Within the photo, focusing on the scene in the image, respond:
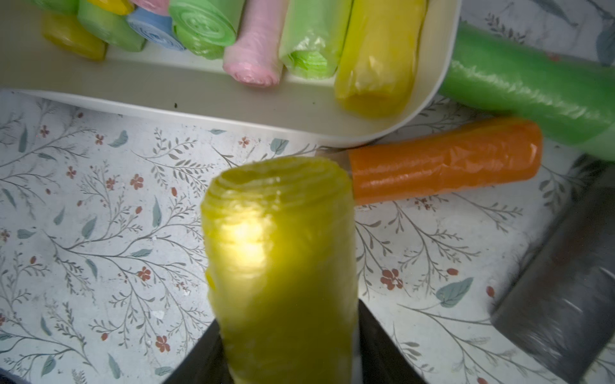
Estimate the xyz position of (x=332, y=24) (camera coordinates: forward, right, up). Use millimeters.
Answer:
(152, 24, 108)

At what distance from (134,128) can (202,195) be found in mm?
110

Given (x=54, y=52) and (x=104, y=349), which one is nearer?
(x=54, y=52)

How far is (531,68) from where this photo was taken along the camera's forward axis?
5.52 inches

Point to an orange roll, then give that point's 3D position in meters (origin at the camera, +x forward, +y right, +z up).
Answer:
(442, 162), at (0.145, 0.098, 0.016)

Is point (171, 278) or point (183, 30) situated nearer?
point (183, 30)

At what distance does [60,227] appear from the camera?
261 mm

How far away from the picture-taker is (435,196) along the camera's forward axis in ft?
0.60

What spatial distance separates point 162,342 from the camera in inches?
9.34

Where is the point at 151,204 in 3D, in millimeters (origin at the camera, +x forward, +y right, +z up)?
(238, -161, -16)

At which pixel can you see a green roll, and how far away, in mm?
(532, 90), 141 mm

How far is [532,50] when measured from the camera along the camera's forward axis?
14.3 cm

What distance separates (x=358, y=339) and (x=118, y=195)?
0.28 metres

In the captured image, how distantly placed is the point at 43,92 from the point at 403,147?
27.3 cm

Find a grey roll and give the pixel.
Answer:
(559,300)

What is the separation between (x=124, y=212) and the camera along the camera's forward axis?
0.802 feet

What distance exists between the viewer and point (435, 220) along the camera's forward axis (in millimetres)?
185

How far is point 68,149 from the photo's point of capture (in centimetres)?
25.8

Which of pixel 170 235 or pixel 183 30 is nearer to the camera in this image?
pixel 183 30

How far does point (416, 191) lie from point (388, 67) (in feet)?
0.27
